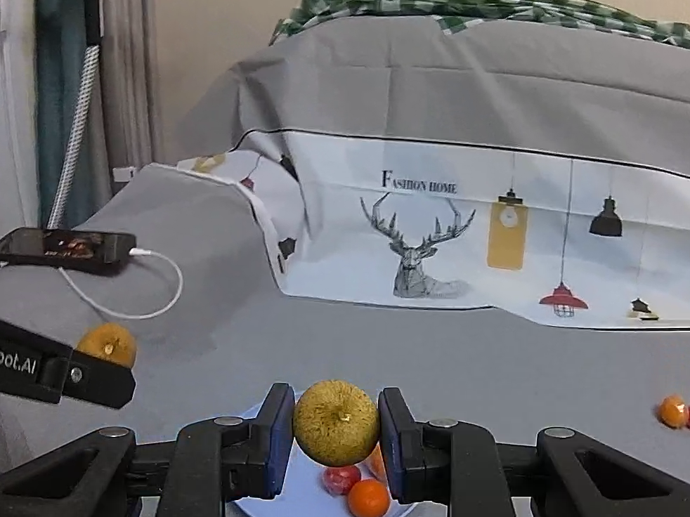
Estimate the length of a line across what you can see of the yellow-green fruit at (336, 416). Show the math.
True span ≈ 2.2 cm
Endpoints: (336, 380), (336, 466)
Span in pixels = 466 - 380 = 86 px
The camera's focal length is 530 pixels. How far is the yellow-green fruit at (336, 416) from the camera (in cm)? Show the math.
Distance = focal length · true span / span in pixels = 530 · 2.2 / 86 = 13.6 cm
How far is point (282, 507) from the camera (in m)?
0.429
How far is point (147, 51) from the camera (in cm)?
110.2
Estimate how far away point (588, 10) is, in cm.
77.8
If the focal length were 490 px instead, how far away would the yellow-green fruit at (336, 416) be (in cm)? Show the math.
Distance = focal length · true span / span in pixels = 490 · 2.2 / 86 = 12.5 cm
